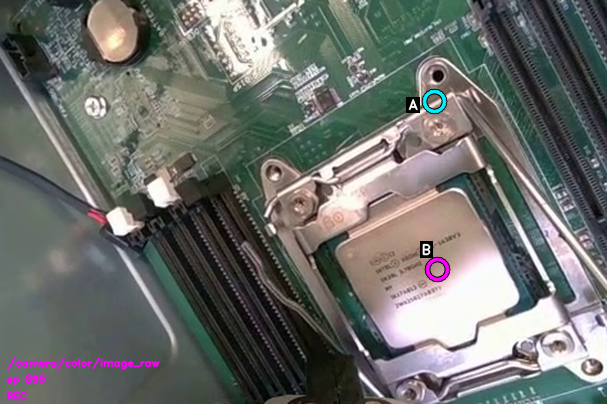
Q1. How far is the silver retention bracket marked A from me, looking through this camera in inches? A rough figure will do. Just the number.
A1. 5

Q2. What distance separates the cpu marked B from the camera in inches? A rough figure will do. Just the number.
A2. 6

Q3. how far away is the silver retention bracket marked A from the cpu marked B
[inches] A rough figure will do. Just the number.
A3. 2

